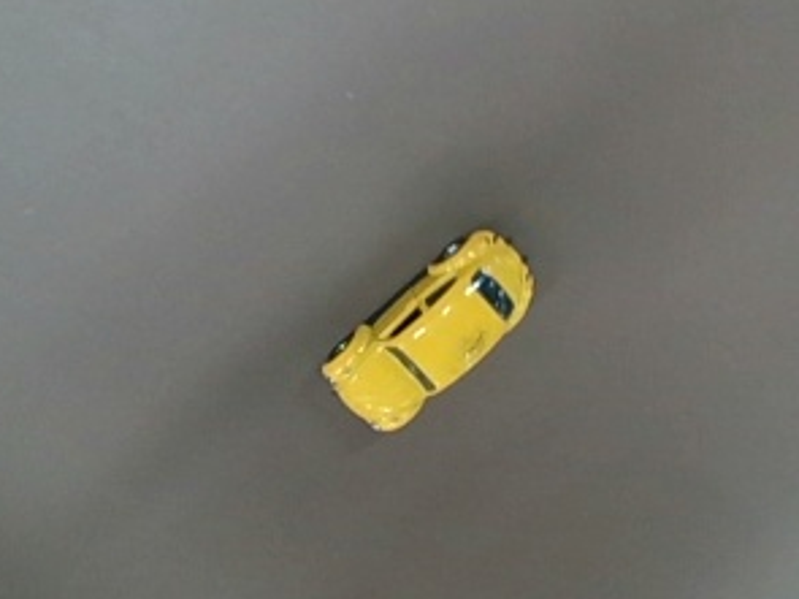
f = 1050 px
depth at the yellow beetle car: 466 mm
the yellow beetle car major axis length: 105 mm
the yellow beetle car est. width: 48 mm
